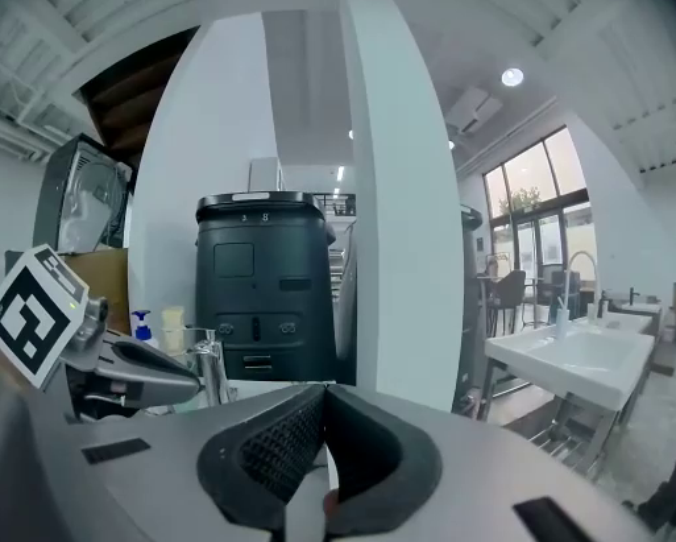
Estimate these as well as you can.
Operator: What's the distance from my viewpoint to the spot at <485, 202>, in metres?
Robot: 5.002 m
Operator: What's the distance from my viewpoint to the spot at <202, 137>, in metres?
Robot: 0.879 m
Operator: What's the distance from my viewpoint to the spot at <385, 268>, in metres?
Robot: 0.401 m
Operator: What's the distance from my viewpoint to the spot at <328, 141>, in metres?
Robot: 4.695 m
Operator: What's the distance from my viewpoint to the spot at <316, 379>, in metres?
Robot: 0.698 m
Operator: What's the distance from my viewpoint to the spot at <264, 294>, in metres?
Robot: 0.672 m
